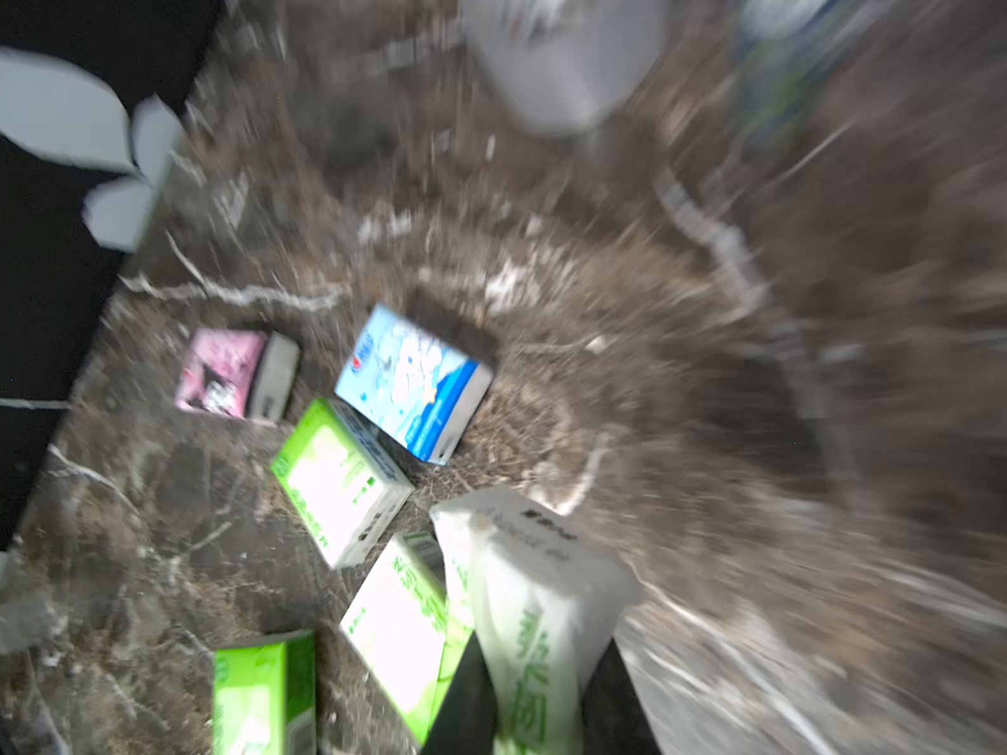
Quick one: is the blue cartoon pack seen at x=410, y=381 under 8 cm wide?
yes
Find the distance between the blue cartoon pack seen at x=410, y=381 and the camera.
22.2 cm
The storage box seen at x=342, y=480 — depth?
22.8 cm
